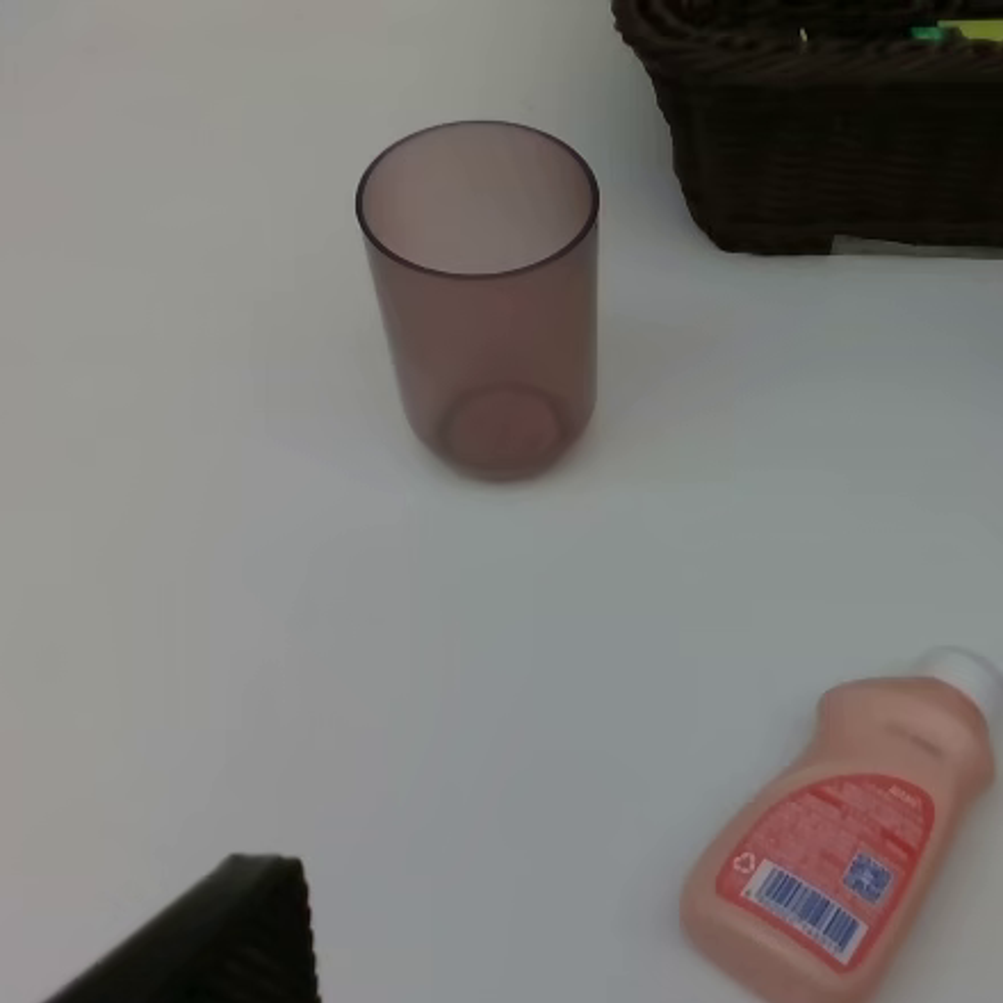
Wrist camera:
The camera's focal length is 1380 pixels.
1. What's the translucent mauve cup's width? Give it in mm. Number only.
64
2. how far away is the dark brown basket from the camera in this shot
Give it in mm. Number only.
478
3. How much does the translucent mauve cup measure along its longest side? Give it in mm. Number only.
111
